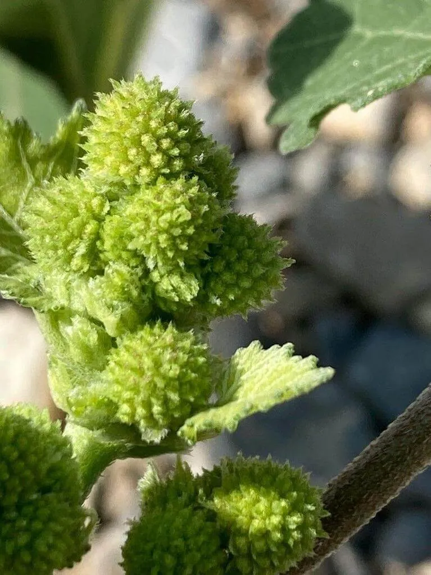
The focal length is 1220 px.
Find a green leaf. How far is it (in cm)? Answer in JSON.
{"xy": [255, 387], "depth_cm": 11.6}
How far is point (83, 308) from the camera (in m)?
0.125
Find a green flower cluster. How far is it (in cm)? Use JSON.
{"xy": [143, 262], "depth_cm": 12.2}
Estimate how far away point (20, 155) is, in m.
0.133
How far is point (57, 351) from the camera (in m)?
0.127
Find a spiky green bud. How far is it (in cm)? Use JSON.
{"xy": [152, 139], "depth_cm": 11.9}
